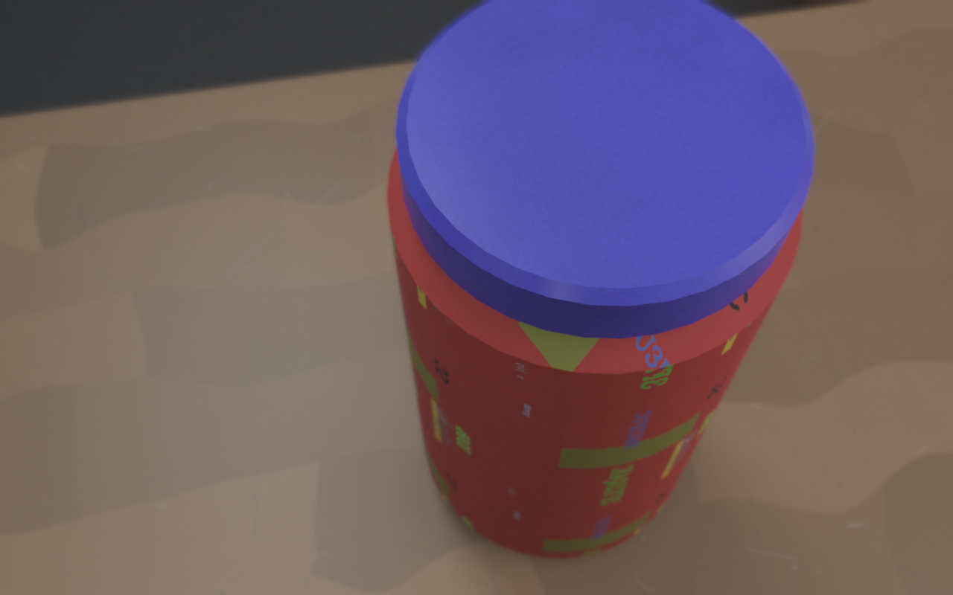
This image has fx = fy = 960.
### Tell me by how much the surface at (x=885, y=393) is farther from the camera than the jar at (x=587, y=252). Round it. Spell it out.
Fifteen centimetres.

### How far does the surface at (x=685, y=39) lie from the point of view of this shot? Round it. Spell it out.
Seventeen centimetres.

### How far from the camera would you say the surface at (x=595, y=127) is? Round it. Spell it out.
Sixteen centimetres.

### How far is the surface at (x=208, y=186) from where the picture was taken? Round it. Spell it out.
Thirty-four centimetres.

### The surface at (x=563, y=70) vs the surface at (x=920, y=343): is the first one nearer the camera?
Yes.

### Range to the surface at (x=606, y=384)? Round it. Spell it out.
Seventeen centimetres.

